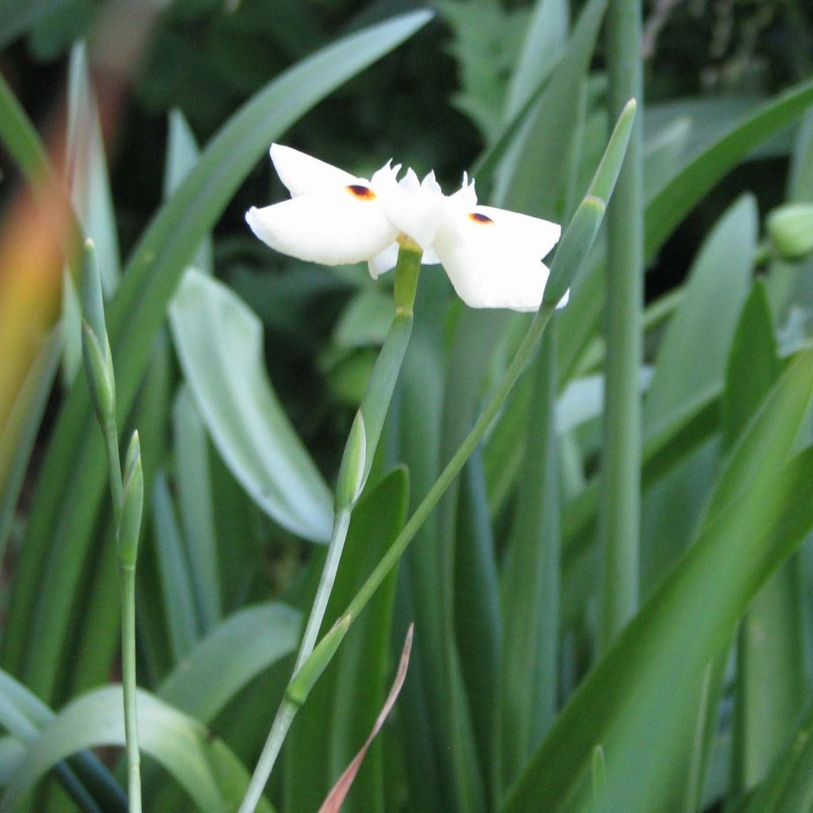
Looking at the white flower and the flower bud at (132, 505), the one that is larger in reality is the white flower.
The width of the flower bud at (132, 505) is 0.4 cm.
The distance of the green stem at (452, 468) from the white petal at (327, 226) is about 4.7 cm.
